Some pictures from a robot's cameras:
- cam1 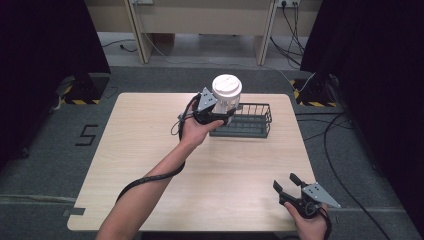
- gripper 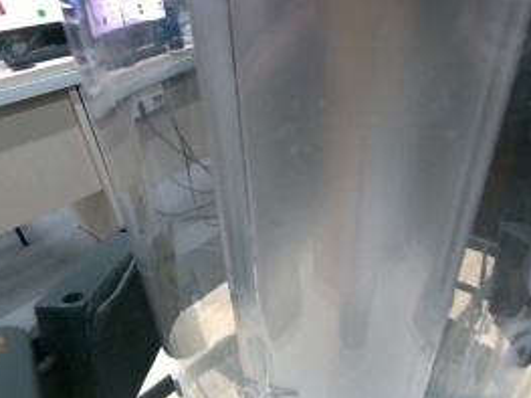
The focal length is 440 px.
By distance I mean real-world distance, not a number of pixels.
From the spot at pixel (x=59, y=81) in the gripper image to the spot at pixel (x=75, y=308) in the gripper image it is 5.0 feet.
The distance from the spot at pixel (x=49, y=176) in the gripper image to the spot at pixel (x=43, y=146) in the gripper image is 0.3 feet.
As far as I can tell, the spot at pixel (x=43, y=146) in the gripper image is 4.8 feet from the camera.
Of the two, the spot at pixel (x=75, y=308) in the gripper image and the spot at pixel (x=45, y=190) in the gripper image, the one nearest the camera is the spot at pixel (x=75, y=308) in the gripper image.
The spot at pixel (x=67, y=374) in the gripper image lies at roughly 0.2 feet from the camera.
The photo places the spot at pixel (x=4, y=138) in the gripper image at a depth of 4.5 feet.
